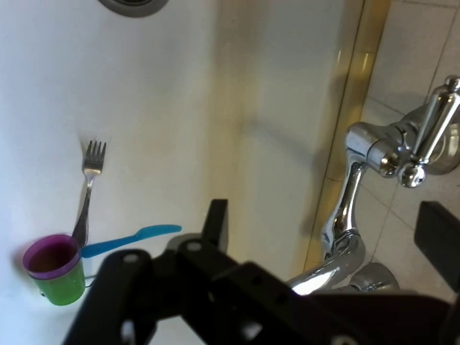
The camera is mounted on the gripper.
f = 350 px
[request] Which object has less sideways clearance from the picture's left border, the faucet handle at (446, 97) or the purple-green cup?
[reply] the purple-green cup
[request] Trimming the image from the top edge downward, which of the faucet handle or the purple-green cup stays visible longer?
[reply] the purple-green cup
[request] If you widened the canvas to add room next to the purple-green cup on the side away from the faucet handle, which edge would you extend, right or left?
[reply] left
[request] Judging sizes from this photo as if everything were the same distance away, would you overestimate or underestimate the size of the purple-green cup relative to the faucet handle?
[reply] underestimate
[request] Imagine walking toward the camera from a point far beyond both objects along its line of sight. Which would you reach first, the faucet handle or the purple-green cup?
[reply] the purple-green cup
